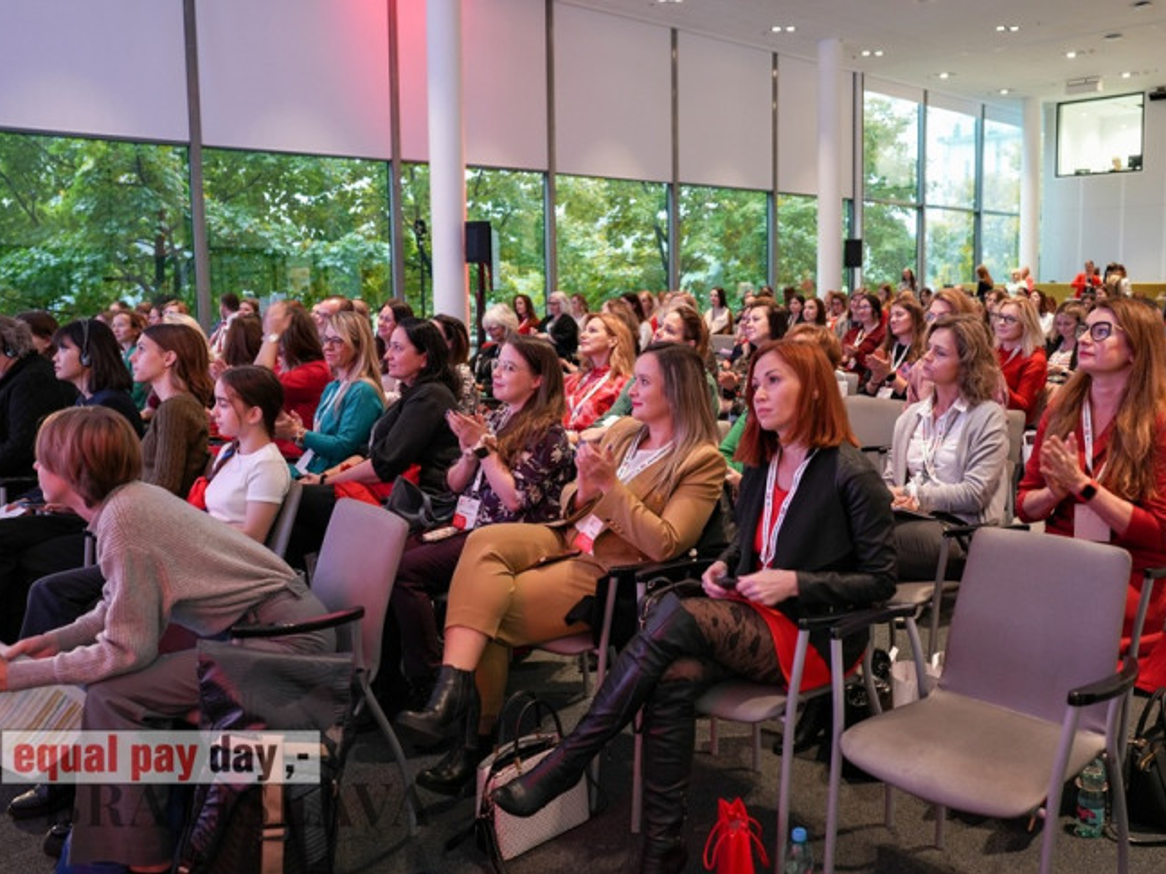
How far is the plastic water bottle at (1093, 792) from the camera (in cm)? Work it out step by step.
Endpoints: (1094, 759), (1090, 838)
Physical span ≈ 20.5 cm
Apparent span = √((1094 - 1090)² + (838 - 759)²) = 79 px
Focal length ≈ 1050 px
Distance = focal length · physical span / apparent span = 1050 · 20.5 / 79 = 272.5 cm
